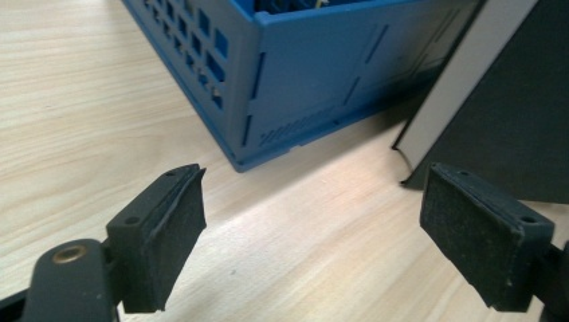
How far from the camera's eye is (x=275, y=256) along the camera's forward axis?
0.510 ft

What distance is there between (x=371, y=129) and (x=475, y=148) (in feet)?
0.244

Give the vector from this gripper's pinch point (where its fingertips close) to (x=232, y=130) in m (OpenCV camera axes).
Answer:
(-0.038, -0.024, 0.046)

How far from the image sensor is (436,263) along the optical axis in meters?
0.176

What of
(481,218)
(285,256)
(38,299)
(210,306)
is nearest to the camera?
(38,299)

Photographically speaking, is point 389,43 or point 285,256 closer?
point 285,256

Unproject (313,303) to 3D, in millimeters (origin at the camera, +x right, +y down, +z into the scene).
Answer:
(14, 72, 146)

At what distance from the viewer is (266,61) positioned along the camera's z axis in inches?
4.74

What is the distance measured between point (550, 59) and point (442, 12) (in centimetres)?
7.5

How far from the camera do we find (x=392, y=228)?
18.3 cm

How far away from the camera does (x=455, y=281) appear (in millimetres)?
172

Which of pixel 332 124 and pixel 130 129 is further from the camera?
pixel 332 124

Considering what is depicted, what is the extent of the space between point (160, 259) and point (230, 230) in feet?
0.301

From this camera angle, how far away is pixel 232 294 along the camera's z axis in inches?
5.50

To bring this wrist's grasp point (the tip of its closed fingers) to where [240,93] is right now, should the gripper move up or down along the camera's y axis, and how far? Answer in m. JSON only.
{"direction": "up", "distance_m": 0.039}

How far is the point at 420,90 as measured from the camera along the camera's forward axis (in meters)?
0.277

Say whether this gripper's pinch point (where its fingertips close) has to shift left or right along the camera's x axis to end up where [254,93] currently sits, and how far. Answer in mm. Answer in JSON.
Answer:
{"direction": "left", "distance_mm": 23}

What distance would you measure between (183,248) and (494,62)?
0.160 m

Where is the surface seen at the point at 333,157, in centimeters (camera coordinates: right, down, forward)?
(3.4, -0.3, 20.5)

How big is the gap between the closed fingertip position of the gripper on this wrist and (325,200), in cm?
7.4

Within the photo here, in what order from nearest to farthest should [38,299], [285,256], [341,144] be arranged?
[38,299], [285,256], [341,144]

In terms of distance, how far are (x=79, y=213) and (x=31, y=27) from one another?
157 mm

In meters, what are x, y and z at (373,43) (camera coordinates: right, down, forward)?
(0.050, -0.067, 0.165)

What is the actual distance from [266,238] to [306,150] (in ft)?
0.231

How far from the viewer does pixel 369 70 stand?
0.616 feet

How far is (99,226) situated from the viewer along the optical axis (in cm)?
14.2

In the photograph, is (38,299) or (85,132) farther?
(85,132)
